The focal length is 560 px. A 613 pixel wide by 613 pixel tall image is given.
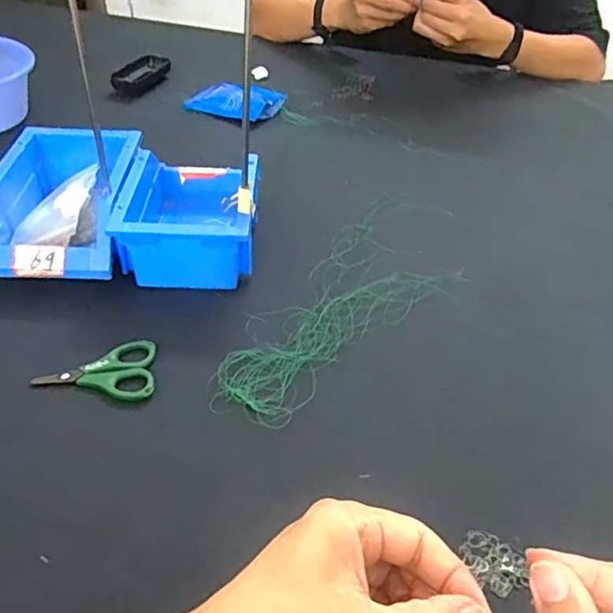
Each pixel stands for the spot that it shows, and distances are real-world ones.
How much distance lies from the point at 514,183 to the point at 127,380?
536 mm

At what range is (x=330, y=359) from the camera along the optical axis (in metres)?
0.493

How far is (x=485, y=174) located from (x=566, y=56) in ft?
1.366

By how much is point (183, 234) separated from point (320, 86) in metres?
0.536

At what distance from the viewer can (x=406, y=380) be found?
0.497 m

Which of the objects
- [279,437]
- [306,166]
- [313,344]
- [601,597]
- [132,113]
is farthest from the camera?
[132,113]

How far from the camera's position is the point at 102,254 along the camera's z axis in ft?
1.679

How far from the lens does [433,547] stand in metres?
0.250

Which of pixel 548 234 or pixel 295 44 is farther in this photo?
pixel 295 44

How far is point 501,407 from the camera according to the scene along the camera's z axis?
1.630ft

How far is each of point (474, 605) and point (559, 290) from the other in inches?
16.87

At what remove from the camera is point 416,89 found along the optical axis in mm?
919

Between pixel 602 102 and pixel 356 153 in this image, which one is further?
pixel 602 102

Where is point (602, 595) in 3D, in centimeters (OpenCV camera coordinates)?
(11.3, 11.1, 21.5)

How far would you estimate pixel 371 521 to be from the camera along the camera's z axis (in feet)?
0.816

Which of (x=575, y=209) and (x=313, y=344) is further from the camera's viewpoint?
(x=575, y=209)

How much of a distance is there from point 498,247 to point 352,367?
0.253m

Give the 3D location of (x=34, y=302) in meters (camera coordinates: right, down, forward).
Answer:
(-0.250, -0.003, 0.516)

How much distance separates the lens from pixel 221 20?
1999 mm

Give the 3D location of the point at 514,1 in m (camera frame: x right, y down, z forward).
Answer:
(0.385, -0.563, 1.037)

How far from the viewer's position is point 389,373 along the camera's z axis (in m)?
0.497

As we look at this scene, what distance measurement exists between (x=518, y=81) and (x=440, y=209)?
1.739 feet

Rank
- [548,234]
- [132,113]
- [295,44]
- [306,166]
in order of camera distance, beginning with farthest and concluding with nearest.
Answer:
1. [295,44]
2. [132,113]
3. [306,166]
4. [548,234]
